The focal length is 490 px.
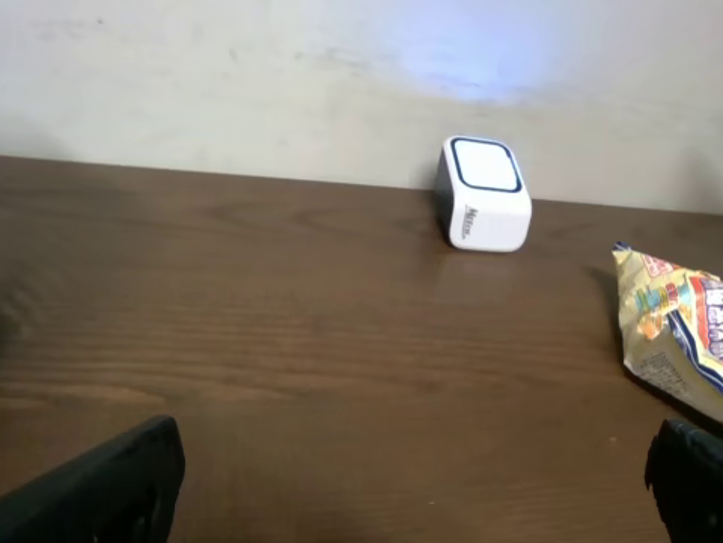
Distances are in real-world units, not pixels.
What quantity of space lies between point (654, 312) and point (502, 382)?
134 millimetres

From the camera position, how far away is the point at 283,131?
58.2 centimetres

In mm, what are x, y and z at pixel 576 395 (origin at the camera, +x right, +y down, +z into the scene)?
(162, 94, 353)

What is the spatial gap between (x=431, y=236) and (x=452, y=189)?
6.3 cm

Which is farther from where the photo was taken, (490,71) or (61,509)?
(490,71)

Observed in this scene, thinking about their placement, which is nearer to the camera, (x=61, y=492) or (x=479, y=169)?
(x=61, y=492)

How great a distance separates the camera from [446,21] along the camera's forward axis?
0.531 metres

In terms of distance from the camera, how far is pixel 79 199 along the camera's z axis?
1.660 ft

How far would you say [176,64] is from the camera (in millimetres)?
530

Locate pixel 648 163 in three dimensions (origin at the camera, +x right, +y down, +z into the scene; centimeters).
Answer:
(41.4, -15.6, 66.2)

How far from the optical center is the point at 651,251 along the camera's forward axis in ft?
1.916

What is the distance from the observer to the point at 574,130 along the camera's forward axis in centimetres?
62.1

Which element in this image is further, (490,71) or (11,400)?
(490,71)

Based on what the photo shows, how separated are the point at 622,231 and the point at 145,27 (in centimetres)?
60.6

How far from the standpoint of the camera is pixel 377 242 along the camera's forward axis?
51.1 centimetres

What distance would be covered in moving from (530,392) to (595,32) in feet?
1.486

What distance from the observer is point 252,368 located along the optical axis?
0.342 meters

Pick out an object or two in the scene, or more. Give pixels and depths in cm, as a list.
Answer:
- scanner (485, 192): 49.3 cm
